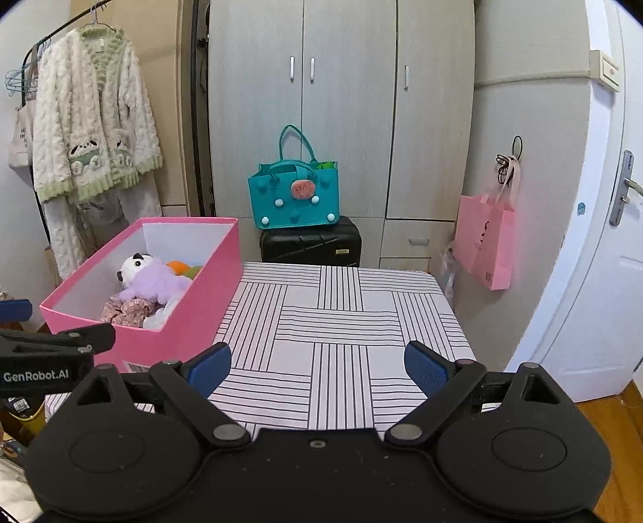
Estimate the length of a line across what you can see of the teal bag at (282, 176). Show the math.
Physical span ≈ 29.7 cm
Opposite edges: (248, 179), (337, 172)
Apparent span = √((337 - 248)² + (179 - 172)²) = 89 px
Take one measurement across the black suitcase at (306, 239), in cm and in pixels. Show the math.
Physical span ≈ 35.5 cm
Opposite edges: (260, 238), (361, 242)
Apparent span = √((361 - 260)² + (242 - 238)²) = 101 px
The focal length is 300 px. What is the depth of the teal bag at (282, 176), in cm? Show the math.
Depth = focal length · physical span / apparent span = 300 · 29.7 / 89 = 100.1 cm
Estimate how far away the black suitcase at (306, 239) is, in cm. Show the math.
Depth = focal length · physical span / apparent span = 300 · 35.5 / 101 = 105.4 cm
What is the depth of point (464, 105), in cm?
97.5
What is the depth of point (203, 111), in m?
1.17
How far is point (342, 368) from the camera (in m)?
0.37
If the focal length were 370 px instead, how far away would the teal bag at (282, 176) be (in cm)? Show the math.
Depth = focal length · physical span / apparent span = 370 · 29.7 / 89 = 123.5 cm
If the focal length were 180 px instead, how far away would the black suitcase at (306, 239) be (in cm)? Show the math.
Depth = focal length · physical span / apparent span = 180 · 35.5 / 101 = 63.3 cm
